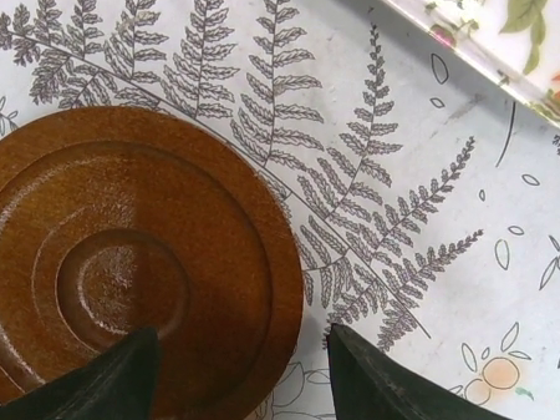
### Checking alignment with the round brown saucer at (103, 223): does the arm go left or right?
left

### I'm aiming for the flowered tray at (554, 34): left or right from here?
right

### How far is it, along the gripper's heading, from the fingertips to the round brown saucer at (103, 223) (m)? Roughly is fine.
around 0.02 metres

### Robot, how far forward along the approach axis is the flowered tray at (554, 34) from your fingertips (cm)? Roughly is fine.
around 6 centimetres

